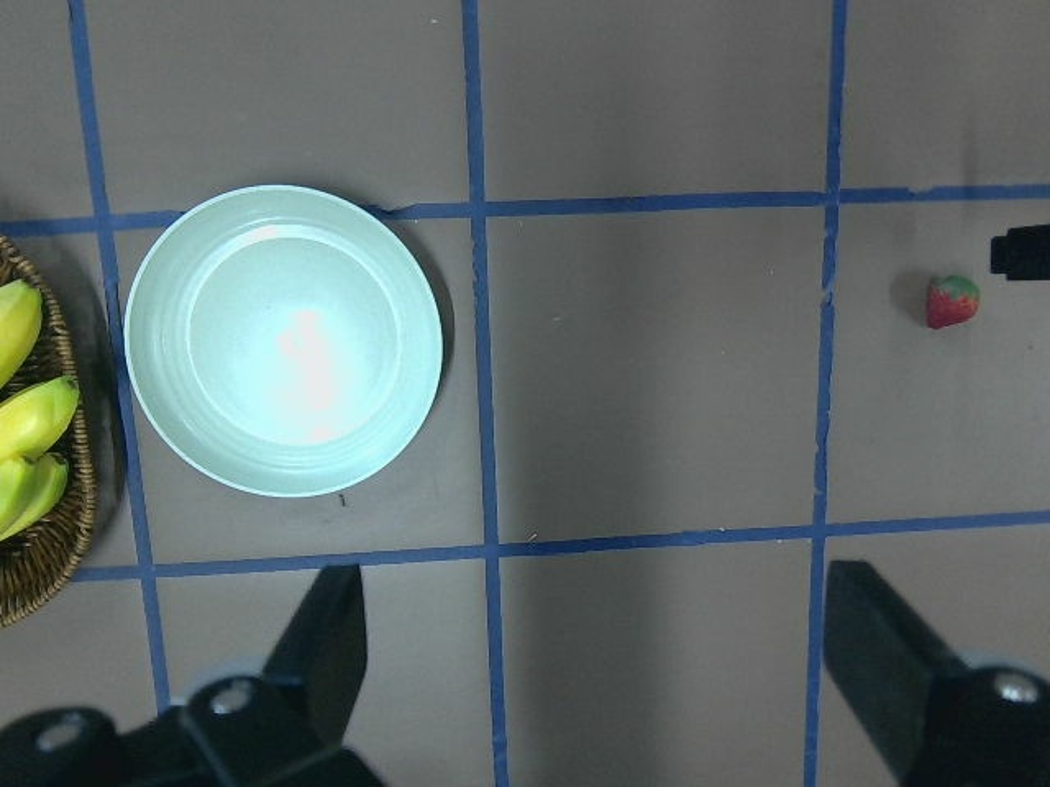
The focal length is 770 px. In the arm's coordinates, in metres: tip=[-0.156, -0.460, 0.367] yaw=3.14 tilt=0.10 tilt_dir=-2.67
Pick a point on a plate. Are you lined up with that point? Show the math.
Plate: at (283, 327)
Going straight down, the gripper lands at: (519, 362)
Offset right in the picture ≈ -0.153 m
Offset up in the picture ≈ 0.029 m
Picture right, in the arm's axes = (cos(yaw), sin(yaw)) = (cos(3.14), sin(3.14)) = (-1.000, 0.002)
Picture up, in the arm's axes = (-sin(yaw), cos(yaw)) = (-0.002, -1.000)
Move = offset right × picture right + offset up × picture up = -0.153 × (-1.000, 0.002) + 0.029 × (-0.002, -1.000) = (0.153, -0.029) m
Goal = tip + move = (-0.156, -0.460) + (0.153, -0.029) = (-0.003, -0.489) m
Length of the move = √(0.153² + (-0.029)²) = 0.156 m
Lined up (within 0.02 m)? 0.156 ≥ 0.02, so no
